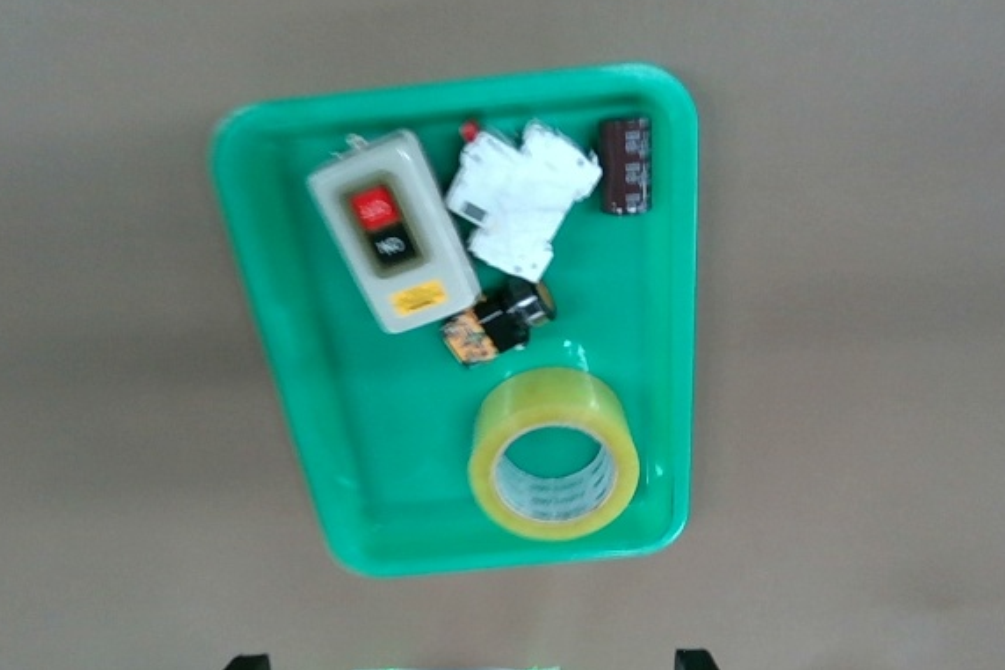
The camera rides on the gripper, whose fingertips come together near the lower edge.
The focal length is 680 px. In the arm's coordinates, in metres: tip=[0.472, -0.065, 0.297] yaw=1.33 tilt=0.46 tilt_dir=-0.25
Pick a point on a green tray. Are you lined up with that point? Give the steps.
Green tray: at (380, 407)
Where the gripper would land: (500, 266)
Offset right in the picture ~ -0.088 m
Offset up in the picture ~ -0.105 m
Picture right, in the arm's axes = (cos(yaw), sin(yaw)) = (cos(1.33), sin(1.33)) = (0.238, 0.971)
Picture up, in the arm's axes = (-sin(yaw), cos(yaw)) = (-0.971, 0.238)
Move = offset right * picture right + offset up * picture up = -0.088 * (0.238, 0.971) + (-0.105) * (-0.971, 0.238) = (0.081, -0.110) m
Target = tip + move = (0.472, -0.065) + (0.081, -0.110) = (0.553, -0.175) m
Length of the move = sqrt(0.081**2 + (-0.110)**2) = 0.137 m
Lined up (within 0.02 m)? 0.137 >= 0.02, so no
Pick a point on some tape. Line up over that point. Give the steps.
Tape: at (578, 503)
Where the gripper would land: (500, 266)
Offset right in the picture ~ 0.048 m
Offset up in the picture ~ -0.167 m
Picture right, in the arm's axes = (cos(yaw), sin(yaw)) = (cos(1.33), sin(1.33)) = (0.238, 0.971)
Picture up, in the arm's axes = (-sin(yaw), cos(yaw)) = (-0.971, 0.238)
Move = offset right * picture right + offset up * picture up = 0.048 * (0.238, 0.971) + (-0.167) * (-0.971, 0.238) = (0.174, 0.007) m
Target = tip + move = (0.472, -0.065) + (0.174, 0.007) = (0.646, -0.058) m
Length of the move = sqrt(0.174**2 + 0.007**2) = 0.174 m
Lined up to begin with (within 0.02 m)? 0.174 >= 0.02, so no
